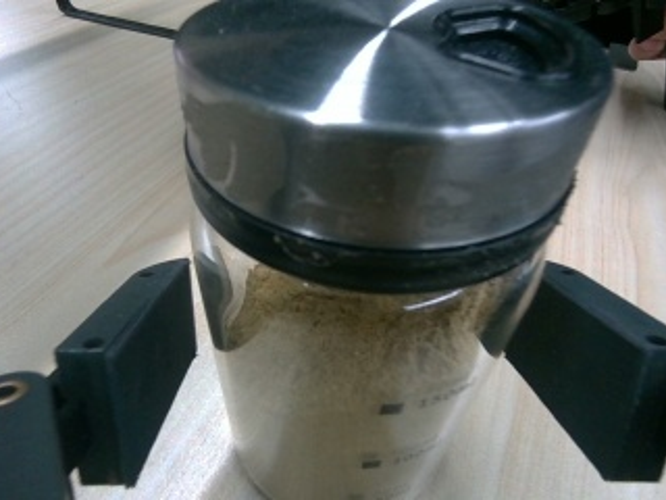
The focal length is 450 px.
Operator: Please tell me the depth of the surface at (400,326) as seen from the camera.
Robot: 0.065m
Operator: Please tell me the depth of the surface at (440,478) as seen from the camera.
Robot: 0.155m
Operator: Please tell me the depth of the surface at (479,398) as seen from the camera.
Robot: 0.177m
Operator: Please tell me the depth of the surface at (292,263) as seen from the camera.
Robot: 0.060m
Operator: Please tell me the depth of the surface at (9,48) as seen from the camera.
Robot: 0.409m
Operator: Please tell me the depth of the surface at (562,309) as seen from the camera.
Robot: 0.087m
